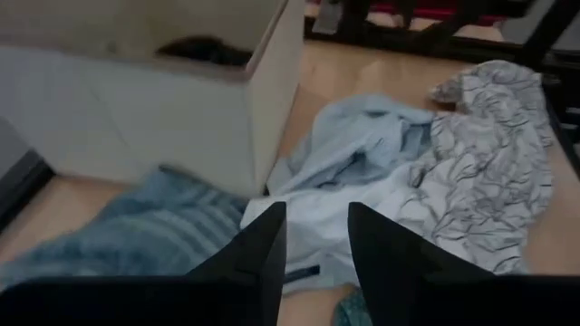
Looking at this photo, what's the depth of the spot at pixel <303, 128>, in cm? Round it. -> Seen from the camera, the spot at pixel <303, 128> lies at a depth of 47 cm.
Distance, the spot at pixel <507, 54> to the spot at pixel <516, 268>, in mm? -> A string stretched from the spot at pixel <507, 54> to the spot at pixel <516, 268> would measure 530 mm.
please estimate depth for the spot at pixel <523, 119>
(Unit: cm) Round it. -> Seen from the camera, the spot at pixel <523, 119> lies at a depth of 40 cm.
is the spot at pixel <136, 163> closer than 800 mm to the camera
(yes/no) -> yes
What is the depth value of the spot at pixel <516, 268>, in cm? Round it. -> Along the camera's viewing axis, the spot at pixel <516, 268> is 28 cm out.
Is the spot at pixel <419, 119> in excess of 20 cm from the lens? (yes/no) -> yes
